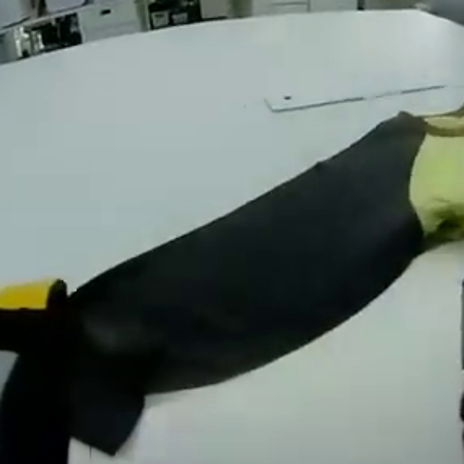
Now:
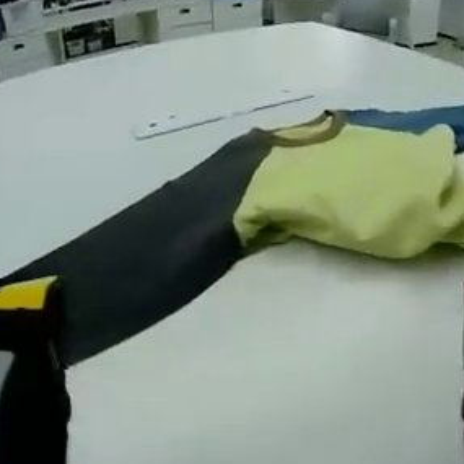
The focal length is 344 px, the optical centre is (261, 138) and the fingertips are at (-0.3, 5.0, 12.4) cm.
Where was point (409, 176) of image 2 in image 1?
out of view
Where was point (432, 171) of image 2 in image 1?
out of view
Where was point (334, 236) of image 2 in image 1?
out of view
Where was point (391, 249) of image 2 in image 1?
out of view
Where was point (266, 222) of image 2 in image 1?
[447, 215]
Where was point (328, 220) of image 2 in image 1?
out of view
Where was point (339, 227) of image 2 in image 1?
out of view
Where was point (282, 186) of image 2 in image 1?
[447, 178]
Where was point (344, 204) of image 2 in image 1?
out of view
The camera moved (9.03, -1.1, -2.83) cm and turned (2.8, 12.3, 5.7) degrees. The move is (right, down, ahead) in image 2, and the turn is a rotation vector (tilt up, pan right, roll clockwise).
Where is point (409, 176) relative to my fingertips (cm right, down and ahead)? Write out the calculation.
Same point in image 1: out of view, so can't triangulate
Depth by eye ≈ 27.3 cm
Right of the camera ≈ 12.6 cm
Down from the camera ≈ 3.2 cm
Offset = (right, down, depth) − fingertips = (12.6, 3.2, 27.3) − (-0.3, 5.0, 12.4) = (12.9, -1.8, 14.9) cm
Between the fingers? no
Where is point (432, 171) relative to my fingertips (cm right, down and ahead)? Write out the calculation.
Same point in image 1: out of view, so can't triangulate
Depth by eye ≈ 27.1 cm
Right of the camera ≈ 14.8 cm
Down from the camera ≈ 2.9 cm
Offset = (right, down, depth) − fingertips = (14.8, 2.9, 27.1) − (-0.3, 5.0, 12.4) = (15.1, -2.1, 14.7) cm
Between the fingers? no
